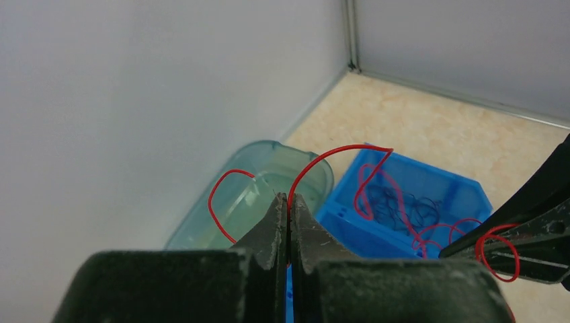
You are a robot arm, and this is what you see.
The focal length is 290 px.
* **farther one between point x=341, y=196 and point x=14, y=163:** Point x=341, y=196.
* **point x=427, y=89 depth estimate:** 772 mm.
* **depth of point x=355, y=191:** 578 mm.
* **point x=249, y=114 distance from viewpoint:** 677 mm.
* **deeper object, point x=414, y=198 vs point x=375, y=52:** Point x=375, y=52.
* **point x=249, y=114 ↔ point x=427, y=89 distance:** 481 mm.
* **point x=341, y=196 → point x=14, y=163 length:** 485 mm.
